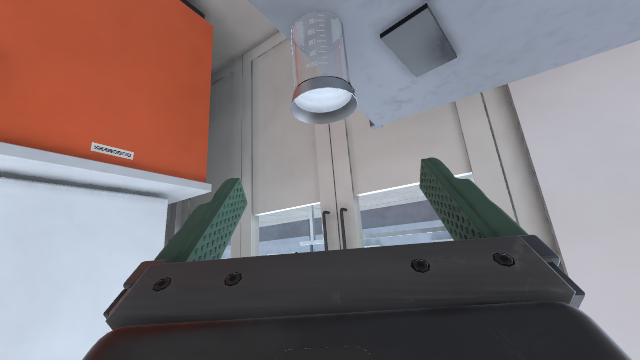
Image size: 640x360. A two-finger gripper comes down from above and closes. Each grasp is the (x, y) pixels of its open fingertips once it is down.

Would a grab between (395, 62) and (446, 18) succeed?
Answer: Yes

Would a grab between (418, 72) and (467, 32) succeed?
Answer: No

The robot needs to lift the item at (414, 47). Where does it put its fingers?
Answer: [[392, 61], [452, 26]]

